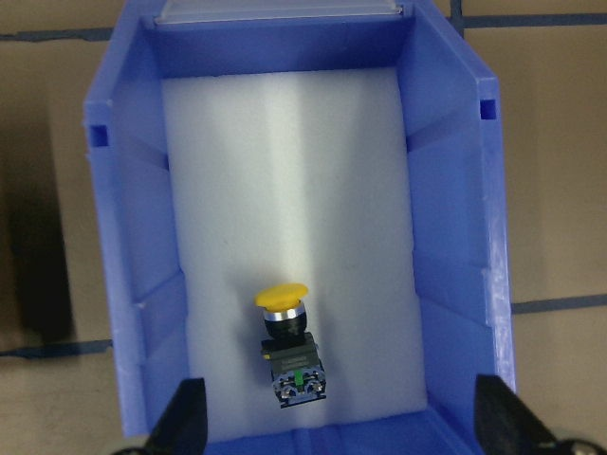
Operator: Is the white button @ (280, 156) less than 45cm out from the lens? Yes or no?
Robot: I can't spot any white button.
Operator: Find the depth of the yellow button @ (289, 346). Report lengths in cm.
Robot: roughly 30.1cm
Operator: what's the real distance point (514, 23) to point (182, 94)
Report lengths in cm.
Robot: roughly 27.6cm
